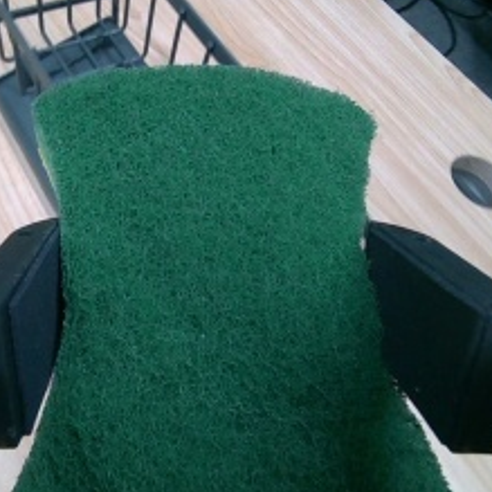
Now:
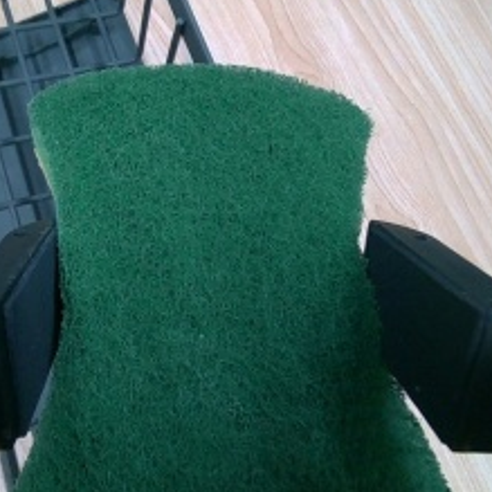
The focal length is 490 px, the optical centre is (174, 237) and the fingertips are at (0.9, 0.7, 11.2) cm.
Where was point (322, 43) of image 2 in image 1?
[263, 44]
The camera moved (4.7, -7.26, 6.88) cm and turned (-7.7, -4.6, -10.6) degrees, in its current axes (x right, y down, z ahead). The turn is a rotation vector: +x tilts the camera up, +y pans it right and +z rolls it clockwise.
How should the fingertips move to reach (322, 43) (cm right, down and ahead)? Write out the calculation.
Match in image 1: (263, 44)
Lens distortion: small
With the camera's turn undone = (263, 44) rotated by (7.7, 4.6, 10.6) degrees = (355, -16)
Shift in y = -16 - 43 = -59 px
Pixels from centre = -16 - 237 = -253 px
Depth = (focal length * move down - pixels from centre * move ahead) / shift = (490 * (-7.26) - (-253) * 6.88) / (-59) = (-3557.4 - (-1740.64)) / (-59) = -1816.76 / (-59) = 30.8 cm
Right of the camera = (x - centre x) * depth / focal length = (322 - 174) * 30.8 / 490 = 9.3 cm
Down from the camera = (y - centre y) * depth / focal length = (43 - 237) * 30.8 / 490 = -12.2 cm
Offset = (right, down, depth) - fingertips = (9.3, -12.2, 30.8) - (0.9, 0.7, 11.2) = (8.4, -12.9, 19.6) cm
If I closed now, would that point be between the fingertips? no
